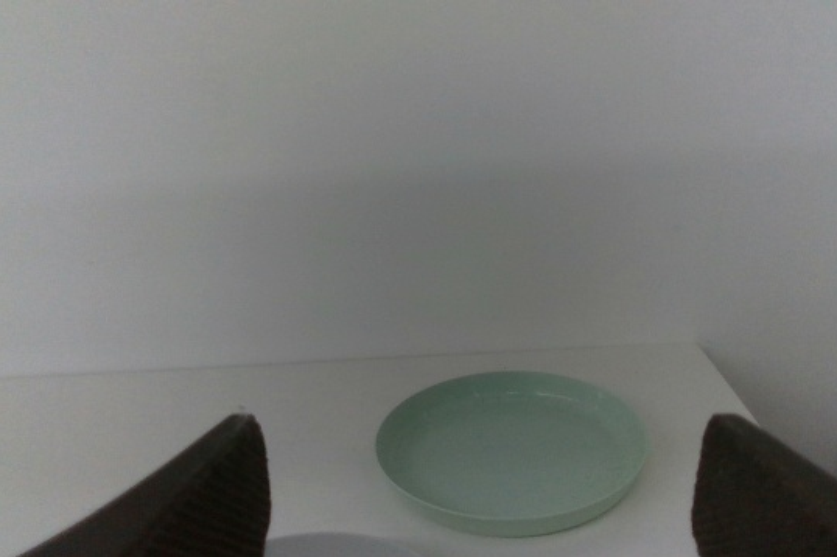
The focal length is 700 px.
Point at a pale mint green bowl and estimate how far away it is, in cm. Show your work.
Position in the image: (514, 445)
Opposite edges: (377, 454), (644, 454)
Span in pixels = 644 − 377 = 267 px
Actual span ≈ 18.1 cm
Depth = focal length × actual span ÷ span in pixels = 700 × 18.1 ÷ 267 = 47.5 cm
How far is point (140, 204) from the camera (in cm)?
60.9
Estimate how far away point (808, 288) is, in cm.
63.2
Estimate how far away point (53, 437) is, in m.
0.533
